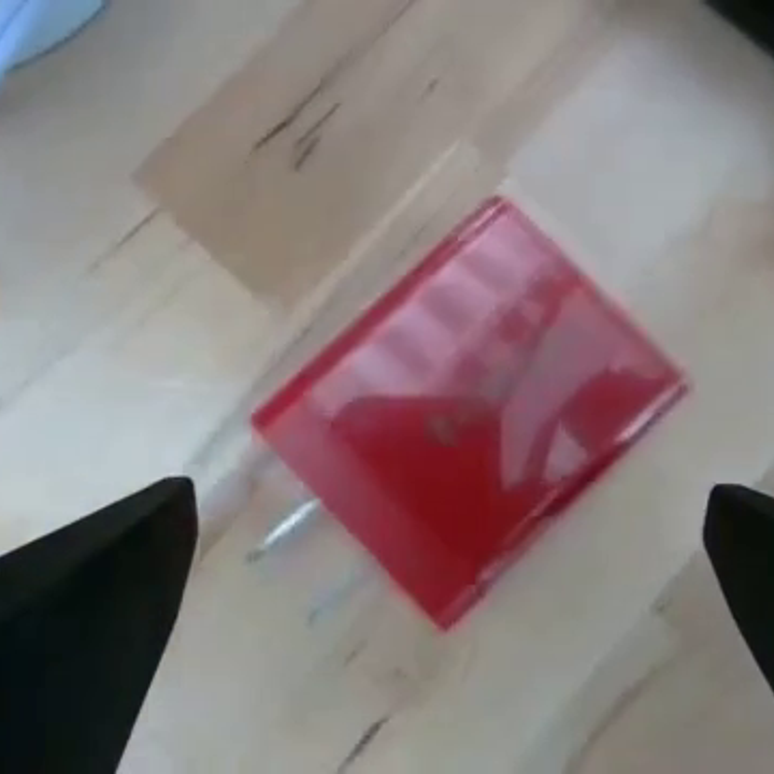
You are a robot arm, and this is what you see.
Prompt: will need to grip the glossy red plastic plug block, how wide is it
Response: 55 mm.

